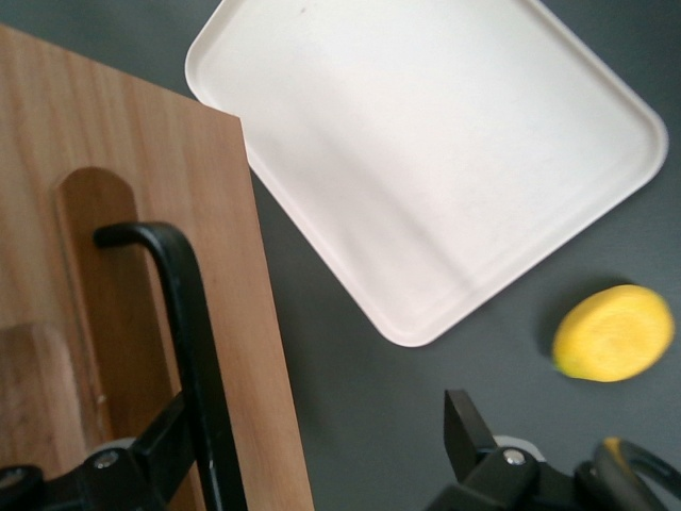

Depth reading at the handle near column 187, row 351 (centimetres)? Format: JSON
{"value_cm": 11.9}
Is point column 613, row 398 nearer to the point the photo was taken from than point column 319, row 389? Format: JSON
{"value": true}
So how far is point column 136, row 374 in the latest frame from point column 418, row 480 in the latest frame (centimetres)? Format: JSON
{"value_cm": 34.0}
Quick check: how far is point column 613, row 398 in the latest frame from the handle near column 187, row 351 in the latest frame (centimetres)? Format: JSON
{"value_cm": 35.0}
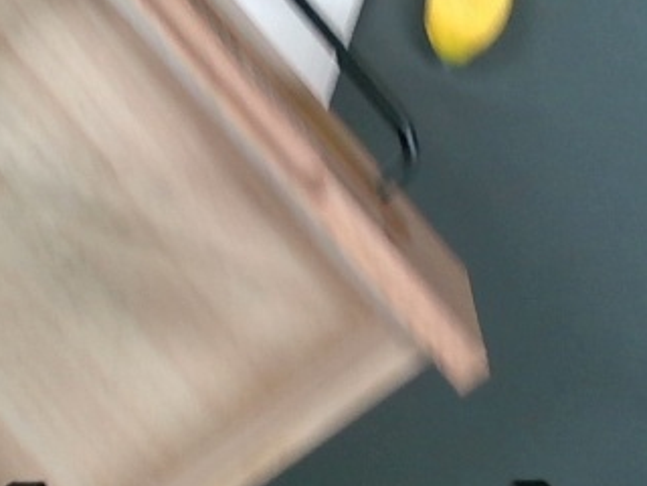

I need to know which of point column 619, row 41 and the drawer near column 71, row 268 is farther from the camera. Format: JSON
{"value": "point column 619, row 41"}
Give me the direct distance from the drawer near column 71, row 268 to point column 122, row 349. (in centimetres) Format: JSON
{"value_cm": 4.7}
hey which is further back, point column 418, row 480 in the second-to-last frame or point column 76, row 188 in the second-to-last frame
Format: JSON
{"value": "point column 418, row 480 in the second-to-last frame"}
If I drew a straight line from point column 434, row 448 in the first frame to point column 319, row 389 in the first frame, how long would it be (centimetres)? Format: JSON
{"value_cm": 12.6}
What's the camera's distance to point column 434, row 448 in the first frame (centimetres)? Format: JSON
{"value_cm": 38.9}
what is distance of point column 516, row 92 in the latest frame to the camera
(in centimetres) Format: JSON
{"value_cm": 56.8}
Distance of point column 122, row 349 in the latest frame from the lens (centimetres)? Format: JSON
{"value_cm": 38.8}
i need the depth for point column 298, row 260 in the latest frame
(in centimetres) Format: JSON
{"value_cm": 36.8}
